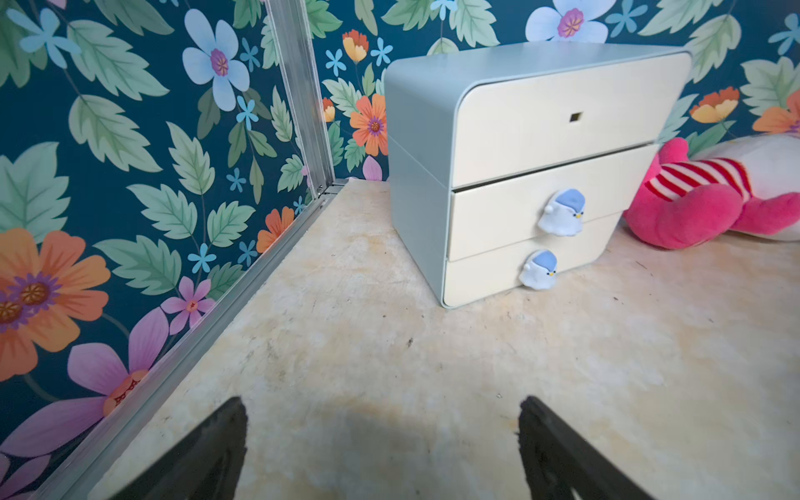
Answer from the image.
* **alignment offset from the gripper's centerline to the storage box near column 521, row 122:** right 8 cm; up 8 cm
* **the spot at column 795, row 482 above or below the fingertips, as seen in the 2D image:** below
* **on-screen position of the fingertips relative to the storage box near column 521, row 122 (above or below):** below
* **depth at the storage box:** 17 cm
